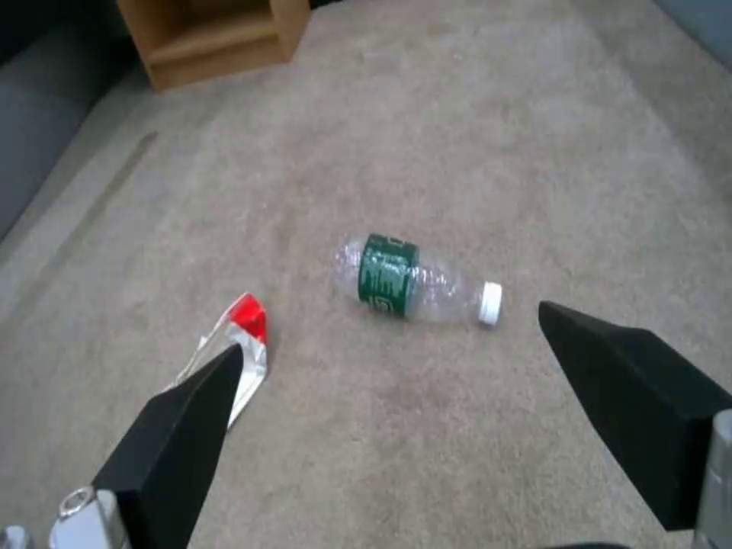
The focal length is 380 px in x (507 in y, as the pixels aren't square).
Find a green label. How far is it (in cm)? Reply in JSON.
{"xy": [390, 258], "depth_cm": 37.7}
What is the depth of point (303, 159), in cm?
64.9
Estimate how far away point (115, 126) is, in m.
0.922
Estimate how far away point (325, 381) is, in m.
0.384
